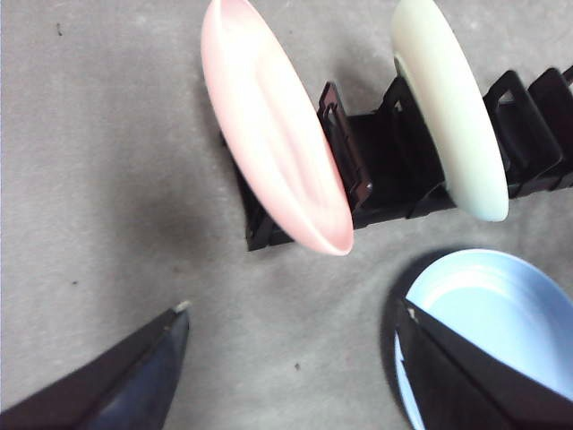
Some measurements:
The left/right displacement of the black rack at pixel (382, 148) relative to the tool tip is 3.5 inches to the right.
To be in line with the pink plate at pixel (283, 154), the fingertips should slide 0.4 inches to the left.
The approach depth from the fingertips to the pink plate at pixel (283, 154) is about 8.2 inches.
